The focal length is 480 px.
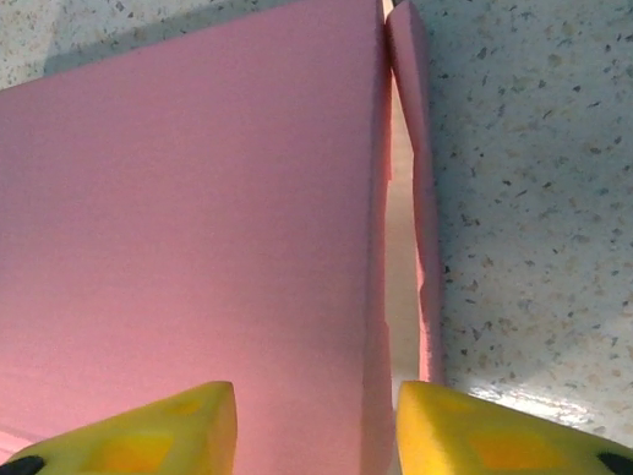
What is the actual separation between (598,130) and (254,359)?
108 mm

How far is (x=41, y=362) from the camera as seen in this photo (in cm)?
15.7

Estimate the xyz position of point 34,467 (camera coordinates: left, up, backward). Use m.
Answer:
(0.037, -0.030, -0.062)

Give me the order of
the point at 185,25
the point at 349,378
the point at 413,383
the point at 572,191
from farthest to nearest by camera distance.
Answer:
the point at 185,25 → the point at 572,191 → the point at 349,378 → the point at 413,383

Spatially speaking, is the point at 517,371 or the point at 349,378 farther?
the point at 517,371

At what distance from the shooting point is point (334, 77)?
12.1 centimetres

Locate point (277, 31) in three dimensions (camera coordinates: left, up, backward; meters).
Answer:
(0.011, 0.057, -0.131)

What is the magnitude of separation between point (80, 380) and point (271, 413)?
7.0cm

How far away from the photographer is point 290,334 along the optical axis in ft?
0.383

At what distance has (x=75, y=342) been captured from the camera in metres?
0.151

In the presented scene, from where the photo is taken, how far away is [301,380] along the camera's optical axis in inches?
4.48

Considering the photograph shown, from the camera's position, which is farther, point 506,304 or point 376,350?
point 506,304

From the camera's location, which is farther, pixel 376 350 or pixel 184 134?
pixel 184 134

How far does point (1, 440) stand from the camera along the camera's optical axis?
161 mm

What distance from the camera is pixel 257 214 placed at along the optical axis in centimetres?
12.6

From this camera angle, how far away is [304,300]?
0.382 feet

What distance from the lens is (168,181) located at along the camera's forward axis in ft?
0.468

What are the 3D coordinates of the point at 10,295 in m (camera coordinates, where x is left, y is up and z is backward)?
(0.110, -0.021, -0.170)

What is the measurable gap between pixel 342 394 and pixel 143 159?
94 millimetres

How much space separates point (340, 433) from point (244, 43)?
4.22 inches

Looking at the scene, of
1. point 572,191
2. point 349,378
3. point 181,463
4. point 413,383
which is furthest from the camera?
point 572,191

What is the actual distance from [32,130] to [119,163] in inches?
2.06
